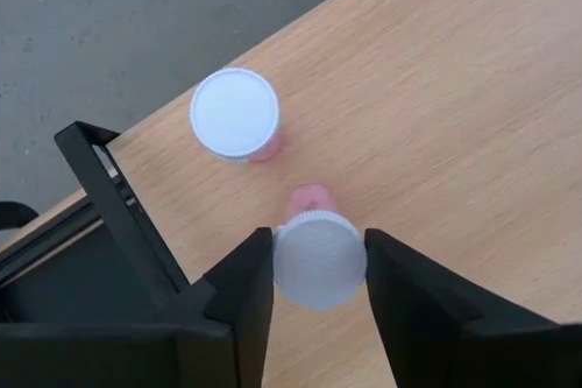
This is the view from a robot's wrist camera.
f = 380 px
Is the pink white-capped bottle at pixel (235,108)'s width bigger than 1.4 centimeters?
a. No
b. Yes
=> b. Yes
